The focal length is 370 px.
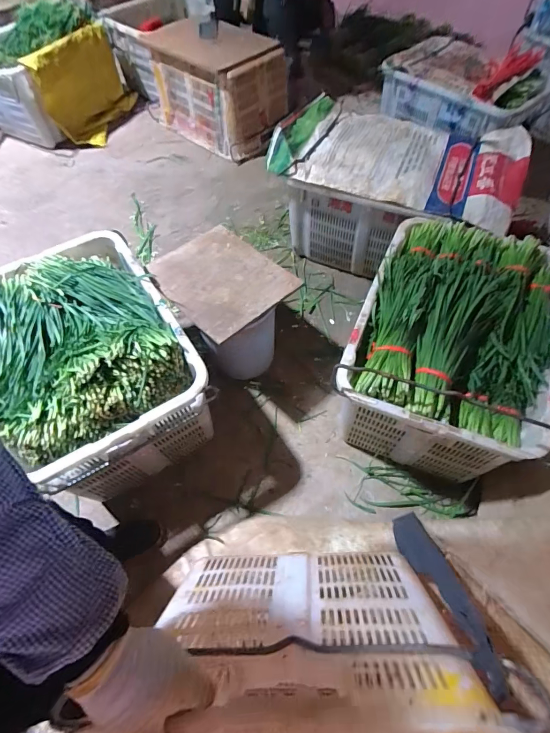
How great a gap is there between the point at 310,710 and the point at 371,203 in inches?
49.07

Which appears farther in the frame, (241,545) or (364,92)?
(364,92)

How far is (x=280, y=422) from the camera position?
1.238 m

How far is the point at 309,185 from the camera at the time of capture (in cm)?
127.7

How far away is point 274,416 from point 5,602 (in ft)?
3.214

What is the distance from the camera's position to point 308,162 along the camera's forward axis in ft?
4.251

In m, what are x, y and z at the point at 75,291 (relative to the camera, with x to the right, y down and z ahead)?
(-0.560, -0.205, 1.075)

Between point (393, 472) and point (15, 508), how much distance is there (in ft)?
3.373

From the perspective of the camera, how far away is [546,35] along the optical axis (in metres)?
1.518

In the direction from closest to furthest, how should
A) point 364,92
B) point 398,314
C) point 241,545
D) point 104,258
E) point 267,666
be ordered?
point 267,666
point 241,545
point 398,314
point 104,258
point 364,92

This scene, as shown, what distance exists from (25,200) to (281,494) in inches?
72.64

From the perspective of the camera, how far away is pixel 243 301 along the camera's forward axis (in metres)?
1.089

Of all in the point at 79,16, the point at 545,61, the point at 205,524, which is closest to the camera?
the point at 205,524

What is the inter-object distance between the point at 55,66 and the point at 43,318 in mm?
1460

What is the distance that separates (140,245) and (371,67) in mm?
1569

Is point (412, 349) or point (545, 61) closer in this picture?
point (412, 349)

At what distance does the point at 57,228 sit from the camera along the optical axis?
1.802m

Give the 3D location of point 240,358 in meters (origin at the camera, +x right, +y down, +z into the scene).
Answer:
(-0.112, -0.020, 1.232)

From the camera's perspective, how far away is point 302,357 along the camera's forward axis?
4.435 feet

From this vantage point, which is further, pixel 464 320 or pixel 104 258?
pixel 104 258

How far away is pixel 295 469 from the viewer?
1.165 metres

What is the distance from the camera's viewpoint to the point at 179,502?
111.1cm

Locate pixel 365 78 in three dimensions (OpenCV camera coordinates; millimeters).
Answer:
(507, -1591, 2175)
